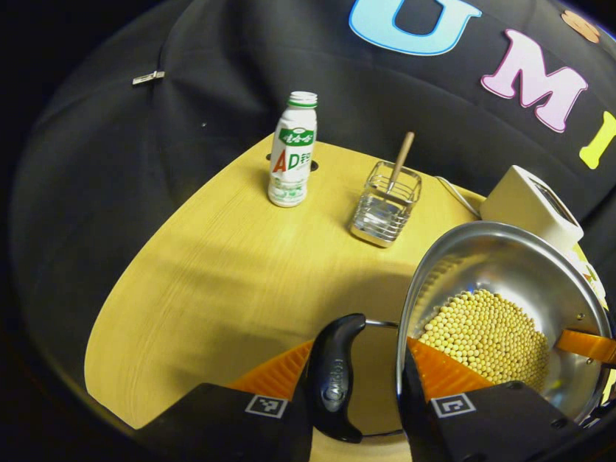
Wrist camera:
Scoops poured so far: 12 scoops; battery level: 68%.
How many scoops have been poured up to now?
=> 12 scoops
Has the handle at (334, 377) got more than 4cm of space between it and the camera? Reply YES or NO.
=> YES
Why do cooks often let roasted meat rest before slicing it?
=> Resting helps the meat keep more of its juices when it is cut.
what is distance of the spot at (391, 78) to the camera
[cm]
=> 44.0cm
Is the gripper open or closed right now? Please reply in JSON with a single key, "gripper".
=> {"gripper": "partly open"}
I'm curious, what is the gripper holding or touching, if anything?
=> The metal pot's black handle
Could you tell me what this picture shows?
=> A light wooden table against a black fabric backdrop with colourful letters, holding a white and green bottle, a wire basket, a white device and a metal pot of small round yellow beans near the gripper.
